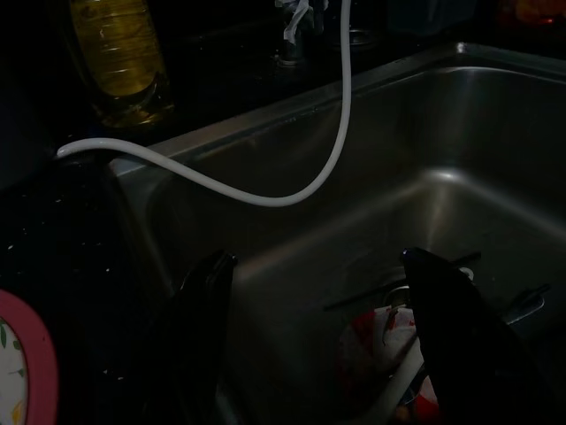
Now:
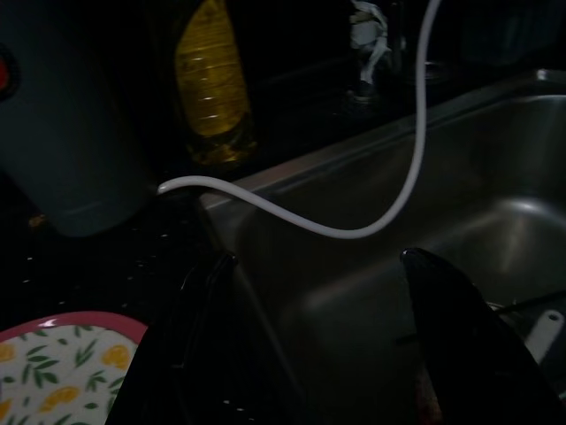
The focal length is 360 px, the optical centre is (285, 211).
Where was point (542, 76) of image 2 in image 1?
[461, 49]
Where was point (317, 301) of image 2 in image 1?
[247, 274]
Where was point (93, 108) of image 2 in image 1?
out of view
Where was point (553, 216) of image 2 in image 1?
[471, 185]
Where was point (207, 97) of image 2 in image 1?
[113, 50]
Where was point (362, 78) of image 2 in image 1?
[284, 37]
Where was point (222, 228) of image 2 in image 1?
[133, 196]
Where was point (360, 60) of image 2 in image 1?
[285, 21]
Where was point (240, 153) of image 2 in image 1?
[155, 116]
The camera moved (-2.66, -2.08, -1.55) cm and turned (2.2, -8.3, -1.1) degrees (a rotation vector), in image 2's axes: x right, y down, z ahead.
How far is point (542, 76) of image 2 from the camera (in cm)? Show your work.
Same point in image 1: (461, 49)
Lens distortion: small
Without the rotation = (461, 49) rotated by (-2.2, 8.3, 1.1) degrees = (531, 56)
Disparity in y = 56 - 76 = -20 px
Pixels from centre = 56 - 211 = -155 px
Depth = (focal length · move down - pixels from centre · move ahead) / disparity = (360 · (-2.08) - (-155) · (-1.55)) / (-20) = (-748.8 - 240.25) / (-20) = -989.05 / (-20) = 49.5 cm
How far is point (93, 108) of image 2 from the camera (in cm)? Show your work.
Same point in image 1: out of view, so can't triangulate
Depth ≈ 28.8 cm
